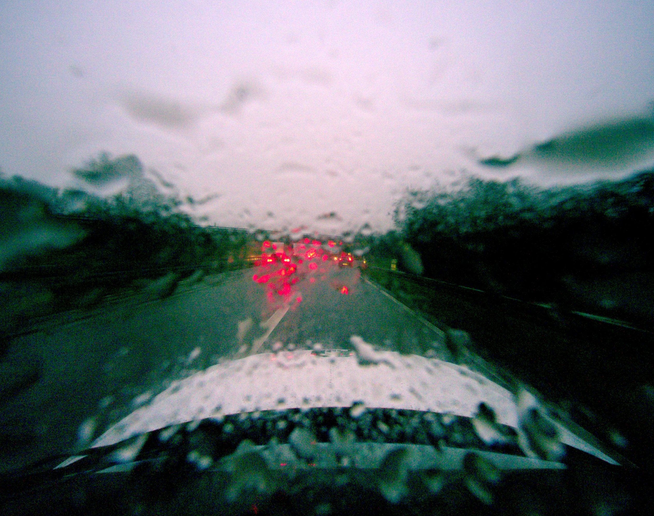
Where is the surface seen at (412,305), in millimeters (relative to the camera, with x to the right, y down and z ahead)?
(2554, 1396, 7531)

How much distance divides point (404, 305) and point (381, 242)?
6.14 meters

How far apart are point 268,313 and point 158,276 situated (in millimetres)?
13065

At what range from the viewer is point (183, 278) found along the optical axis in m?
15.9

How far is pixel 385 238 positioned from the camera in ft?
42.0

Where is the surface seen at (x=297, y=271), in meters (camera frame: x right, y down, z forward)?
(-2.03, 0.94, 17.64)

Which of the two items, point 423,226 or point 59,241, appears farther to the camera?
point 59,241

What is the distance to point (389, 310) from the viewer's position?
23.3 ft

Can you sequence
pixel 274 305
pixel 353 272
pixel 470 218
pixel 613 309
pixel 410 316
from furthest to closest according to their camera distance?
pixel 353 272
pixel 470 218
pixel 613 309
pixel 274 305
pixel 410 316

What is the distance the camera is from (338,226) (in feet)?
246

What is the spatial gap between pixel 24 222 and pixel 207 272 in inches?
1589

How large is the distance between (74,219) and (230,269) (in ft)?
133

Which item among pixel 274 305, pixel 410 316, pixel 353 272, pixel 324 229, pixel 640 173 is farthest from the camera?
pixel 324 229

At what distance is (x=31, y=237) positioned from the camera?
36321 millimetres

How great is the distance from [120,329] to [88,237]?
48.4 meters

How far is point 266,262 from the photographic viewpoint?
17494 millimetres

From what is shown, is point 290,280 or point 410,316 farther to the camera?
point 290,280

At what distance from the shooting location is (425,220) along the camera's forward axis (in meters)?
24.4

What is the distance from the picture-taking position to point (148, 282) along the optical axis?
1333 centimetres

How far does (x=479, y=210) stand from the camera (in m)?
24.7

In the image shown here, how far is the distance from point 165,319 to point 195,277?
1207cm

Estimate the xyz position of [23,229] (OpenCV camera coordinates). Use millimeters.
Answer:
(-43754, -4097, 36643)

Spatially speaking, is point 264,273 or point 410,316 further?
point 264,273
